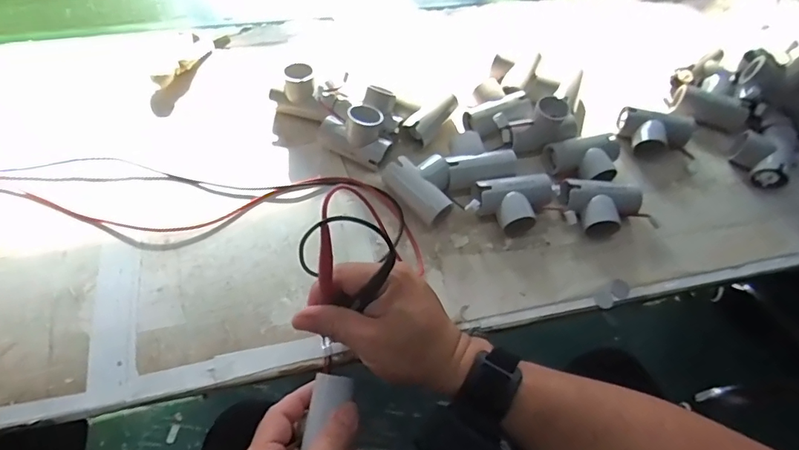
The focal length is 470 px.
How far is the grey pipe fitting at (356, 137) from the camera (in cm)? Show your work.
Edge pixels: (325, 117), (389, 148)
Actual size ~ 7.4 cm
Apparent size = sqrt((389 - 325)**2 + (148 - 117)**2) = 71 px
Distance from the camera = focal length * actual size / apparent size = 470 * 7.4 / 71 = 49.0 cm
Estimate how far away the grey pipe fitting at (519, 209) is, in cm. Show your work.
Edge pixels: (473, 194), (555, 194)
Actual size ~ 8.2 cm
Apparent size = 555 - 473 = 82 px
Distance from the camera = focal length * actual size / apparent size = 470 * 8.2 / 82 = 47.0 cm
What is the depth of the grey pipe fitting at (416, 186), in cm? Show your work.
Edge pixels: (387, 163), (443, 217)
Actual size ~ 7.9 cm
Apparent size = sqrt((443 - 387)**2 + (217 - 163)**2) = 78 px
Distance from the camera = focal length * actual size / apparent size = 470 * 7.9 / 78 = 47.6 cm
